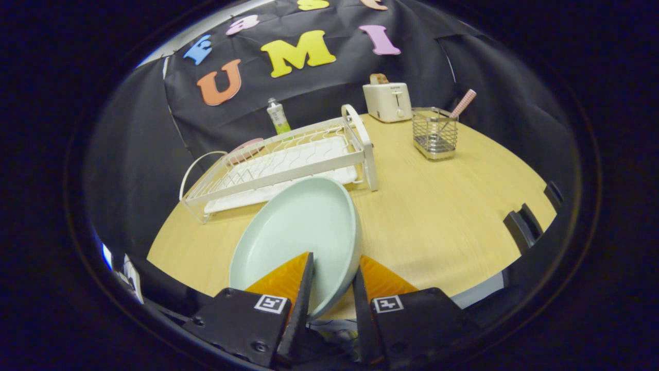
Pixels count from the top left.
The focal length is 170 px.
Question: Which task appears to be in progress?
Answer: Placing a plate in a rack

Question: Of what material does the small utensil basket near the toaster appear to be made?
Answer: It appears to be made of metal wire.

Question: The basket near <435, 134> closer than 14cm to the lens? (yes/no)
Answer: no

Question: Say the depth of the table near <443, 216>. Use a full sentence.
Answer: As far as I can tell, the table near <443, 216> is 18.2cm from the camera.

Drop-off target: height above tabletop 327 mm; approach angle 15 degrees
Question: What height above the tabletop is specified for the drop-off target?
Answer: The specified height above the tabletop is 327 mm.

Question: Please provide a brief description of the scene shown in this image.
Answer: A gripper holds a pale green plate above a light wooden table on which a white dish rack, a toaster and a wire basket stand before a dark backdrop with colourful letters.

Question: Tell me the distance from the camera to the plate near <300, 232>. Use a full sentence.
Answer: The distance from the camera to the plate near <300, 232> is 18.9cm.

